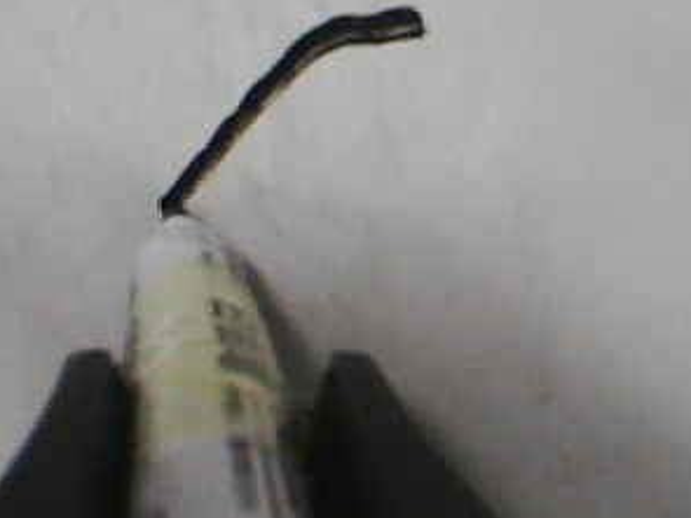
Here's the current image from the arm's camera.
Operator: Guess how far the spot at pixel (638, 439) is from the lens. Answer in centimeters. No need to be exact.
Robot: 15 cm
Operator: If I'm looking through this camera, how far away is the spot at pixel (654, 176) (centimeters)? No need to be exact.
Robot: 14 cm
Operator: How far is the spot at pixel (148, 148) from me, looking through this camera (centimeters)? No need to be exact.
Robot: 18 cm
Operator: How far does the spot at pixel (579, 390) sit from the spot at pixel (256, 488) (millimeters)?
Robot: 72 mm
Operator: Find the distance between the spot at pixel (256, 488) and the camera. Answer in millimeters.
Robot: 89 mm
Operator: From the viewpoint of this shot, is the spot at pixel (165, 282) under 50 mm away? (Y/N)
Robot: N
